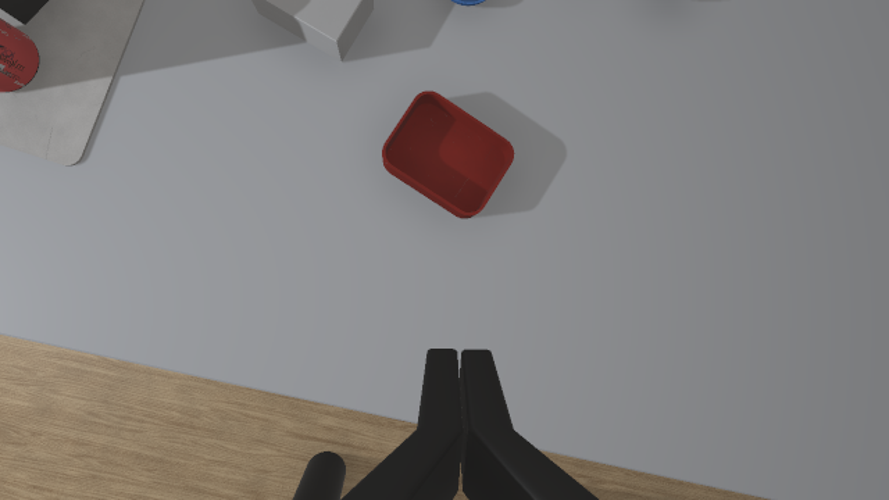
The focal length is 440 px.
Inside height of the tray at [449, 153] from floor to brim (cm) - 2.1 cm
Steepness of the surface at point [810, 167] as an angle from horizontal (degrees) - 0 deg
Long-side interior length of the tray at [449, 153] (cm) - 9.3 cm
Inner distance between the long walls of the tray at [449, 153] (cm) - 7.0 cm
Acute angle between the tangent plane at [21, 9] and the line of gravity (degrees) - 0 deg
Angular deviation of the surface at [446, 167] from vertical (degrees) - 90 deg
